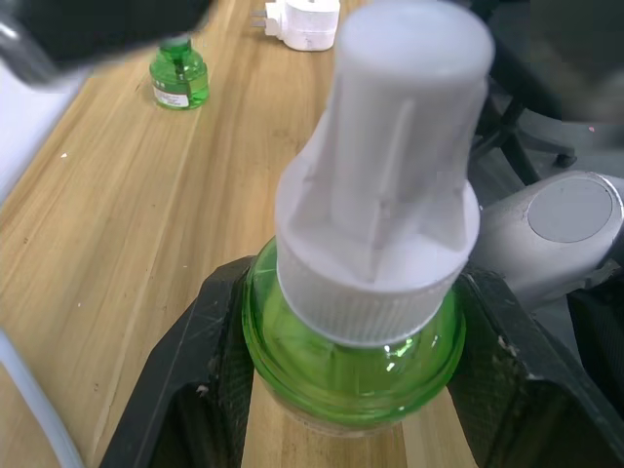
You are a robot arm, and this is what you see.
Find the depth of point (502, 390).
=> about 6.2 cm
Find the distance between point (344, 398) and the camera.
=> about 6.5 cm
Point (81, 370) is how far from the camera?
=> about 18.1 cm
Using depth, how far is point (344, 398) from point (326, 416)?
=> about 0.5 cm
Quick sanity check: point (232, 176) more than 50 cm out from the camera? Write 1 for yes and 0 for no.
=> 0
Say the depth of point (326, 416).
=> about 6.6 cm
